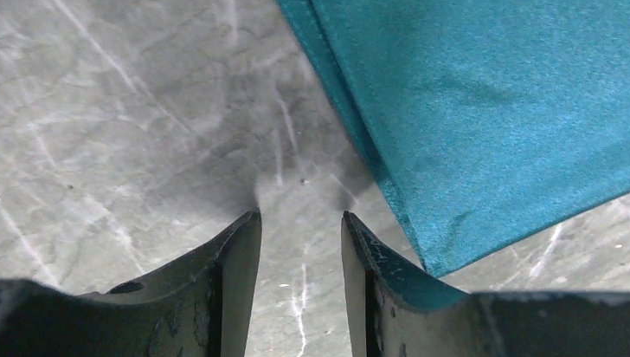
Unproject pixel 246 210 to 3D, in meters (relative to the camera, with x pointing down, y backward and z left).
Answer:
(0.013, -0.149, 0.027)

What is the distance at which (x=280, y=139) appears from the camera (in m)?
0.130

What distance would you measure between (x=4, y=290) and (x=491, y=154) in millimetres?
151

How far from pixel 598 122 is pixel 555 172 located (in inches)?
0.98

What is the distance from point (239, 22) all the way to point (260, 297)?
0.131m

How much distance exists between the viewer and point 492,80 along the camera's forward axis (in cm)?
12.7

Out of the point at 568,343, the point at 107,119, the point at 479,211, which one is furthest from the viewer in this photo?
the point at 479,211

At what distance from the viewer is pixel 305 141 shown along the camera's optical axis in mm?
133

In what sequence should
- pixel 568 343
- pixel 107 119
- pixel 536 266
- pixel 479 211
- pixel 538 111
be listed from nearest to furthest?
1. pixel 568 343
2. pixel 107 119
3. pixel 538 111
4. pixel 479 211
5. pixel 536 266

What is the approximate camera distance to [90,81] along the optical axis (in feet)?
0.358

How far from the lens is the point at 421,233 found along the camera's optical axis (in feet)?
0.547

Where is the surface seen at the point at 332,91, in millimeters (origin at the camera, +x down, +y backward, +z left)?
(-28, -121, -6)

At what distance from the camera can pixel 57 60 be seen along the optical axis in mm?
104

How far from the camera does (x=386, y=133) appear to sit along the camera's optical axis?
134 millimetres

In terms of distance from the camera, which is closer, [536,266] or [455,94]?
[455,94]

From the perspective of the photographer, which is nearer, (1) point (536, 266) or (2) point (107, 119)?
(2) point (107, 119)

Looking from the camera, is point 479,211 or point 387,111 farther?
point 479,211

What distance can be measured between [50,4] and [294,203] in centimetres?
9.8

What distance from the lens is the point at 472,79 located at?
4.93 inches

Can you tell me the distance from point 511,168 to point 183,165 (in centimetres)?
12.9

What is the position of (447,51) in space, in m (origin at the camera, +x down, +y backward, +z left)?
(-0.040, -0.118, -0.042)

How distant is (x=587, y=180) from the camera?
0.164 meters

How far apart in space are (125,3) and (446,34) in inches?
3.65
